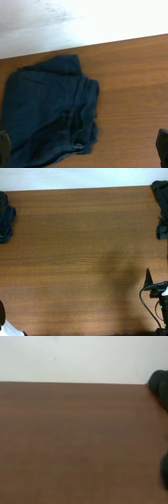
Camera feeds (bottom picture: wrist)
> Is the spot at (26, 395) or is the spot at (55, 470) the farther one from the camera?
[A] the spot at (26, 395)
[B] the spot at (55, 470)
[A]
> Please determine how far apart the spot at (132, 490) and the spot at (146, 354) are.
[A] 17cm
[B] 8cm
[C] 33cm
[C]
> distance from camera to the spot at (132, 490)?
[A] 61cm
[B] 35cm
[B]
> If I'm looking through this camera, how far away is the spot at (63, 410)?
[A] 53cm
[B] 104cm
[A]
> Quick one: depth of the spot at (105, 338)?
[A] 246cm
[B] 507cm
[C] 120cm
[D] 58cm
[D]
> The spot at (45, 408) is how far from the spot at (63, 410)?
[A] 6cm
[B] 3cm
[B]
